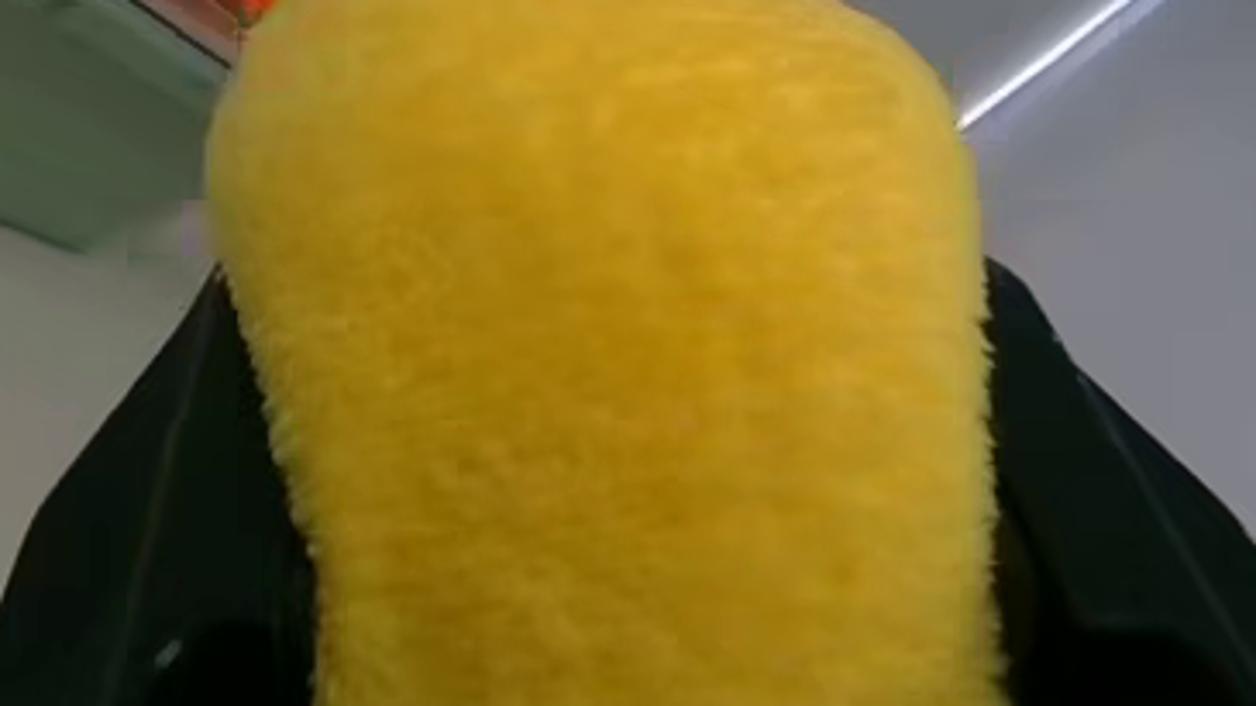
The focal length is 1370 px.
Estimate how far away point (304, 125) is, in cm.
7.2
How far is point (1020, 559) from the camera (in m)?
0.063
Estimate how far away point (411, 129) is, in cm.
6.9
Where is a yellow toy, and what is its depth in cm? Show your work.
Pixel: (600, 229)
Endpoints: (288, 475), (985, 430)
Span in the image = √((985 - 288)² + (475 - 430)²) = 698 px
Physical span ≈ 3.4 cm
Depth = focal length × physical span / span in the image = 1370 × 3.4 / 698 = 6.7 cm
